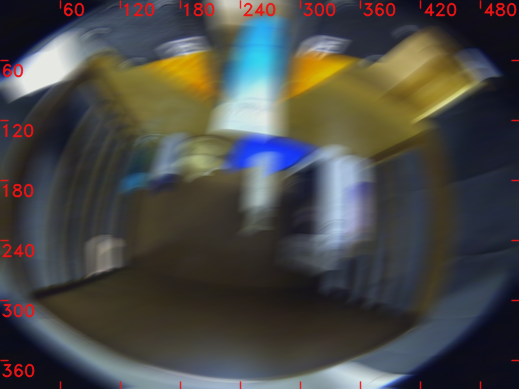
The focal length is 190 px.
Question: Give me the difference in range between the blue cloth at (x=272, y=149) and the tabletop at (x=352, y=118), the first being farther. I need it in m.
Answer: 0.101 meters

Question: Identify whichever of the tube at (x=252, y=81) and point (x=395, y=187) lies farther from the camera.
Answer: Point (x=395, y=187)

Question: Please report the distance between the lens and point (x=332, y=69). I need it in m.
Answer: 0.077 meters

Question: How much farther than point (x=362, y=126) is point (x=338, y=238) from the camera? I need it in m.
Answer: 0.056 meters

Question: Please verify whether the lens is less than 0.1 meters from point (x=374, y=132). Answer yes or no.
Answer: No

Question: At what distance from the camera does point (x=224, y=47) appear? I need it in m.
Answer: 0.139 meters

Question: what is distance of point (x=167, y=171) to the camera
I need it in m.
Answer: 0.324 meters

